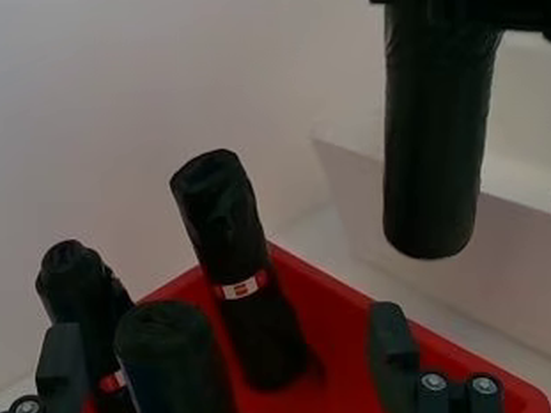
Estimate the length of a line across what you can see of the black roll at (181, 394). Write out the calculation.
True size ~ 3.9 cm
Endpoints: (137, 410), (228, 379)
Size in pixels = sqrt((228 - 137)**2 + (410 - 379)**2) = 96 px
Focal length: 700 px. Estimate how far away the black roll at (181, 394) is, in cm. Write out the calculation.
Distance from the camera = focal length * true size / size in pixels = 700 * 3.9 / 96 = 28.4 cm
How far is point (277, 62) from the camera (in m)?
0.604
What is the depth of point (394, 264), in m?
0.514
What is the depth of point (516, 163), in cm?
60.0
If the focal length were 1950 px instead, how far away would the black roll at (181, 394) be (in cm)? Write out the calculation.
Distance from the camera = focal length * true size / size in pixels = 1950 * 3.9 / 96 = 79.2 cm
